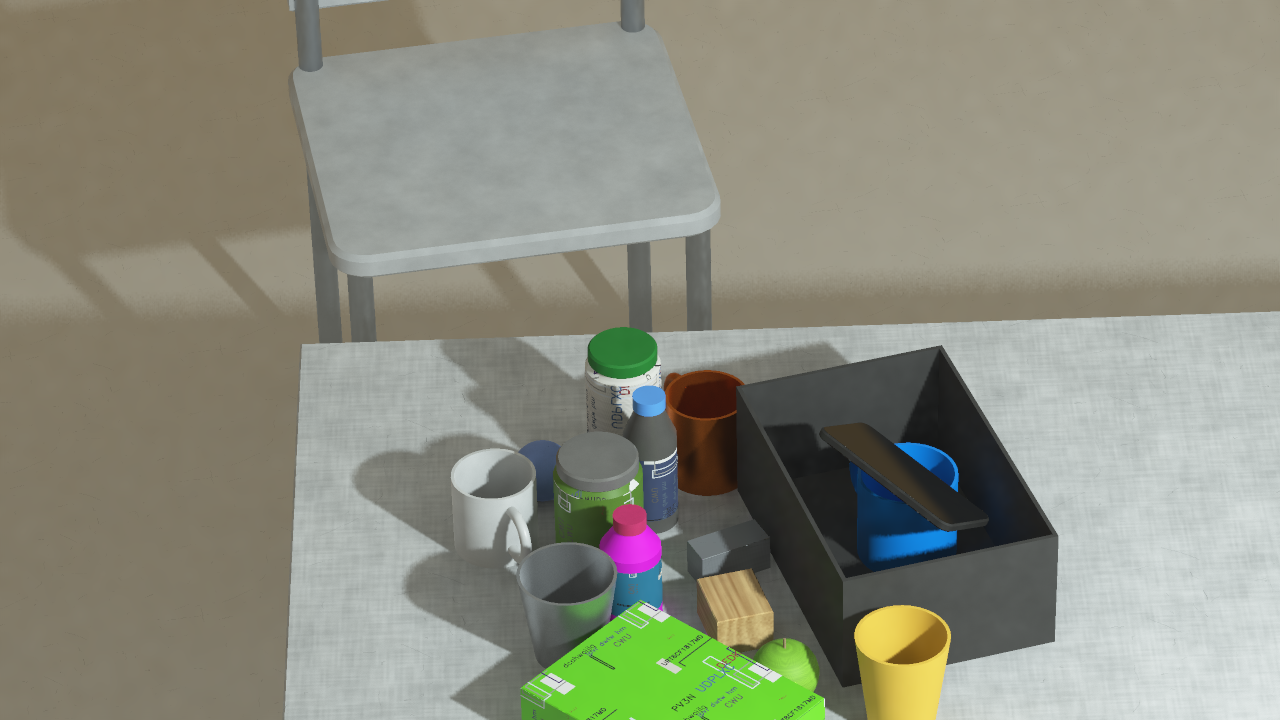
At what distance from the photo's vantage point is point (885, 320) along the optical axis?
6055 millimetres

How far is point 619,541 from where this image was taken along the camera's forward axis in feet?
14.326

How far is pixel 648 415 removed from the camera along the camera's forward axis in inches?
175.41

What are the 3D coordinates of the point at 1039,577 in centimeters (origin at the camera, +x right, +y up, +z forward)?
(35.2, -19.2, 433.8)

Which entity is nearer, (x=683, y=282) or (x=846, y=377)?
(x=846, y=377)

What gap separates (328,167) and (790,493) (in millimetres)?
1285

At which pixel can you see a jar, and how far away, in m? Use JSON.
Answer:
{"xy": [594, 485], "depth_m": 4.407}

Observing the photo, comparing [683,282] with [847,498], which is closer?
[847,498]

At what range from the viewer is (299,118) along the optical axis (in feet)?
18.429

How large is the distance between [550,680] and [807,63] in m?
2.374

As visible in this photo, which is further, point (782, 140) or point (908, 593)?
point (782, 140)

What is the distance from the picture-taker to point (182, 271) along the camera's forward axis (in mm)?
6171

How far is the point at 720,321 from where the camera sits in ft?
19.883

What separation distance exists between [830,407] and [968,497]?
152 mm

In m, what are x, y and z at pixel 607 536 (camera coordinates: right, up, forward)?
(-0.029, -0.157, 4.380)

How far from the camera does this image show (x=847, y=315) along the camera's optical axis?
6.065 meters

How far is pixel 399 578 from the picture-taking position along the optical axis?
448.0 centimetres

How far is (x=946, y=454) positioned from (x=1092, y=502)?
0.558 feet
